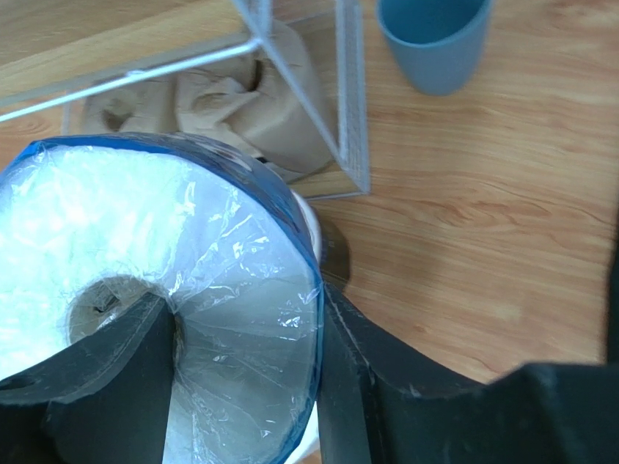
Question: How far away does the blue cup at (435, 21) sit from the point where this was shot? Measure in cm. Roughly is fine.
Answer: 42

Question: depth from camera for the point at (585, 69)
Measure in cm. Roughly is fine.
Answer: 41

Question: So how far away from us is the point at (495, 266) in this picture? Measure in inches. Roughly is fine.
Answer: 16

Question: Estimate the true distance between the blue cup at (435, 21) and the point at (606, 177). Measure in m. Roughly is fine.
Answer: 0.18

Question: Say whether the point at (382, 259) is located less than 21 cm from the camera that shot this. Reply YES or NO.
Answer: NO

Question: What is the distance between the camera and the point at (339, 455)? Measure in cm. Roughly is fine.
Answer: 10

